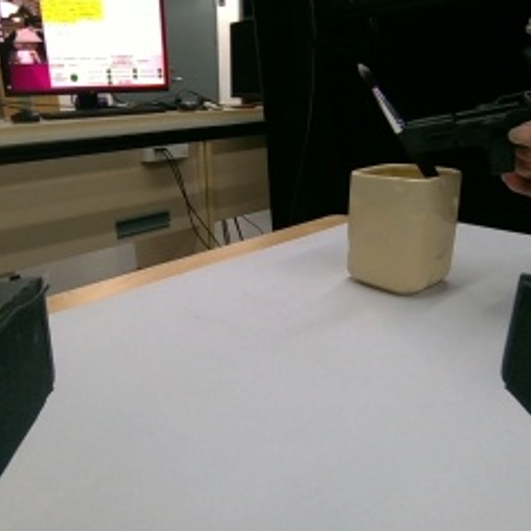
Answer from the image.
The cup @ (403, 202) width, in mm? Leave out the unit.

97

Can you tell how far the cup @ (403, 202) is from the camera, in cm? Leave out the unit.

41.9

